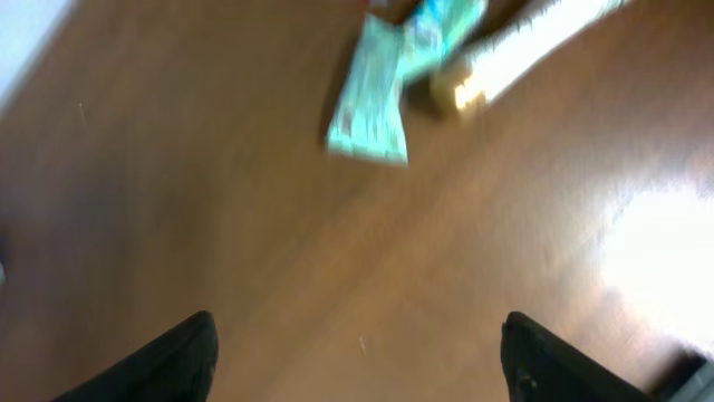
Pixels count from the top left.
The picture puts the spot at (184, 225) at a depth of 40.2 centimetres.
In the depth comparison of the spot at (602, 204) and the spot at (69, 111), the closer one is the spot at (602, 204).
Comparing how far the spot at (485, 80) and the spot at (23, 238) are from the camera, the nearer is the spot at (485, 80).
